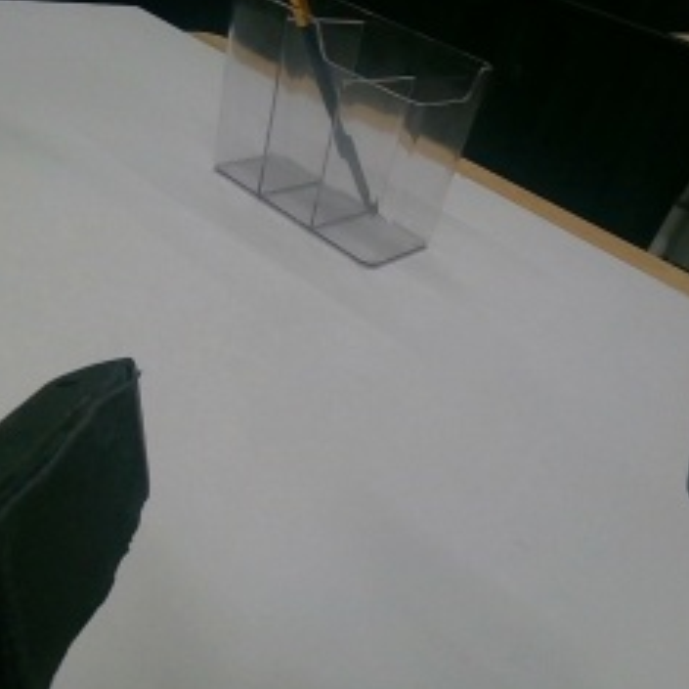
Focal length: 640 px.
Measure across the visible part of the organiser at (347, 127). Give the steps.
Real size ~ 13.4 cm
Edges: (224, 85), (455, 170)
Apparent size = sqrt((455 - 224)**2 + (170 - 85)**2) = 246 px
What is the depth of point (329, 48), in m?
0.33
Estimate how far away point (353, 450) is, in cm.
22.3
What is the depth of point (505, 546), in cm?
20.6
